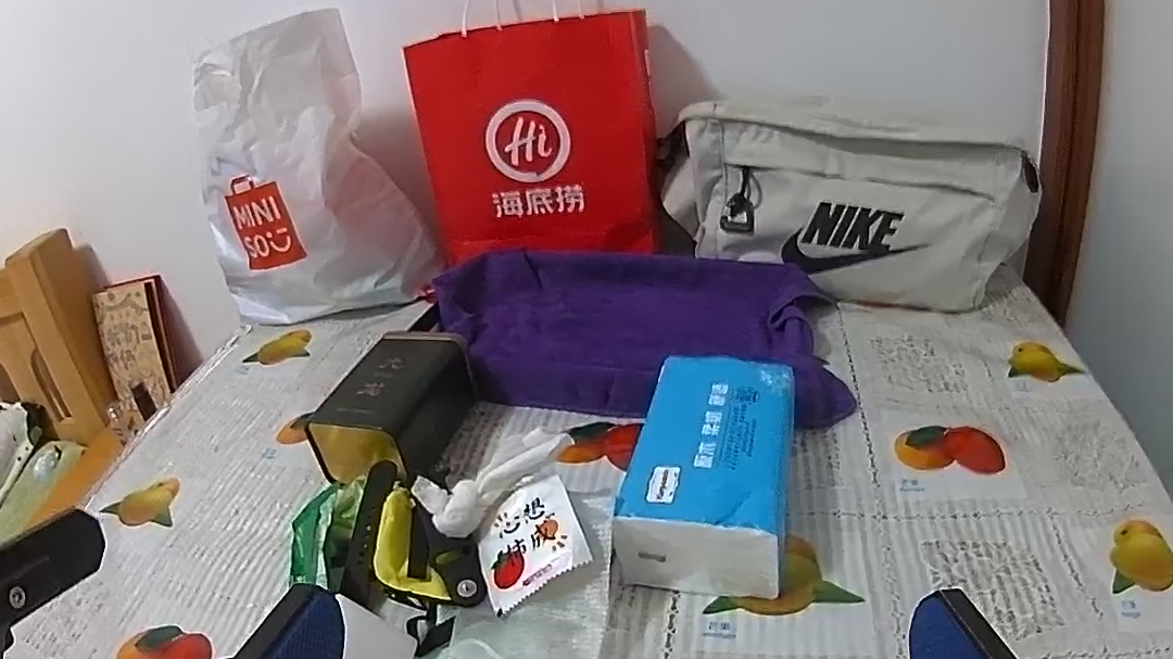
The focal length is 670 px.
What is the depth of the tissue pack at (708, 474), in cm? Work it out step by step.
Physical span ≈ 8.8 cm
Endpoints: (628, 465), (789, 484)
Span in pixels = sqrt((789 - 628)^2 + (484 - 465)^2) = 162 px
Depth = focal length * physical span / span in pixels = 670 * 8.8 / 162 = 36.4 cm
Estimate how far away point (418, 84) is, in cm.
59.1
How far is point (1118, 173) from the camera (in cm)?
57.1
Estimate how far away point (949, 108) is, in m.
0.664
